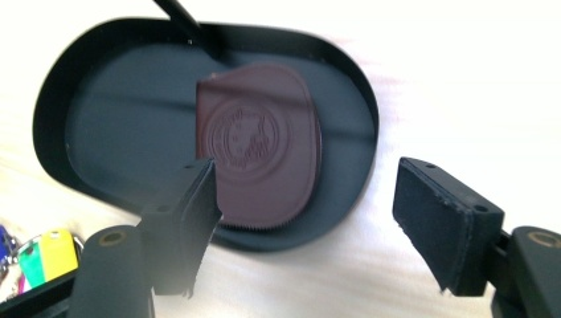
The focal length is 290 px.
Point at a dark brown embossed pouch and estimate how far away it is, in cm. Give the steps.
Pixel: (261, 149)
Opposite edges: (258, 64), (258, 228)
Span in the image = 228 − 64 = 164 px
Real span ≈ 10.7 cm
Depth = focal length × real span ÷ span in the image = 290 × 10.7 ÷ 164 = 18.9 cm
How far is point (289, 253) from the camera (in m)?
0.195
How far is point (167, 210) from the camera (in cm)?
7.0
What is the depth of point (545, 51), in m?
0.178
